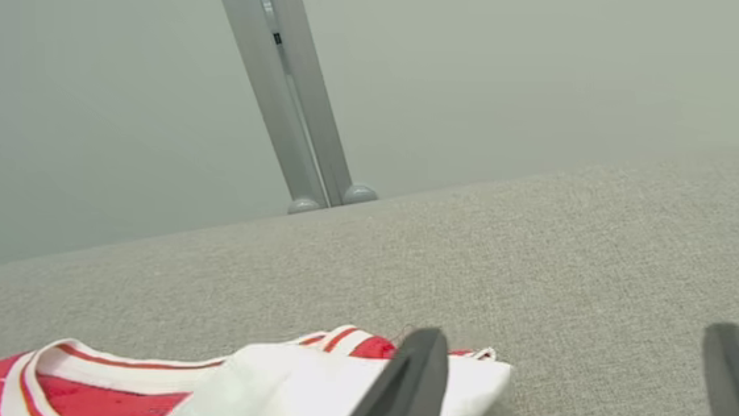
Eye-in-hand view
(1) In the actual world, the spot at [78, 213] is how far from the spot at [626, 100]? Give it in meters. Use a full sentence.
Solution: Measured point to point, the spot at [78, 213] and the spot at [626, 100] are 0.648 m apart.
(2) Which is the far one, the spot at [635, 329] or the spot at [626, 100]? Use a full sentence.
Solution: Comparing the spot at [626, 100] and the spot at [635, 329], the more distant object is the spot at [626, 100].
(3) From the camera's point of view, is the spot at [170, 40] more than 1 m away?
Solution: No
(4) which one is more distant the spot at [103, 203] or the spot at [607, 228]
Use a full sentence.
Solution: Of the pair the spot at [103, 203] and the spot at [607, 228], the one farther out is the spot at [103, 203].
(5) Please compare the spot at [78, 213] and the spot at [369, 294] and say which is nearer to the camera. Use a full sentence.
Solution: In the depth comparison of the spot at [78, 213] and the spot at [369, 294], the closer one is the spot at [369, 294].
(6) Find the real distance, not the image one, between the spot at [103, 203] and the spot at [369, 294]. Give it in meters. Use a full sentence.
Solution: Going straight from the spot at [103, 203] to the spot at [369, 294] covers 0.553 m.
